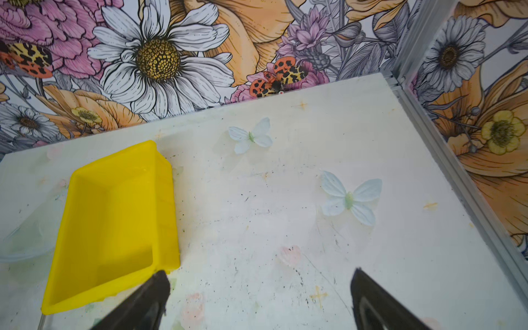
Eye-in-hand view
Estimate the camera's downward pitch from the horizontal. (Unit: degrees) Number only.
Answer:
60
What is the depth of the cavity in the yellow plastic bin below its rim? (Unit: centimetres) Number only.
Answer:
7.1
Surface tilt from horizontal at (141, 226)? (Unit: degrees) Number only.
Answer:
2
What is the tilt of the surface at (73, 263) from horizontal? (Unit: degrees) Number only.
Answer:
87
